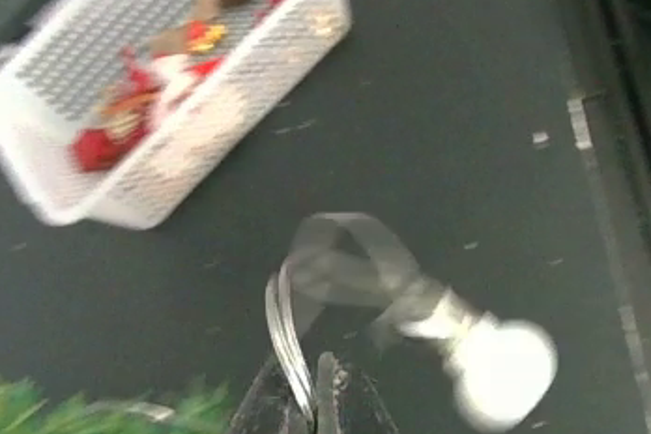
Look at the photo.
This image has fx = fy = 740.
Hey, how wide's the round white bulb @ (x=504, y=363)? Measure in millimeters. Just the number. 61
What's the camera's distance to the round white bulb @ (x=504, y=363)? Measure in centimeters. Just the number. 47.2
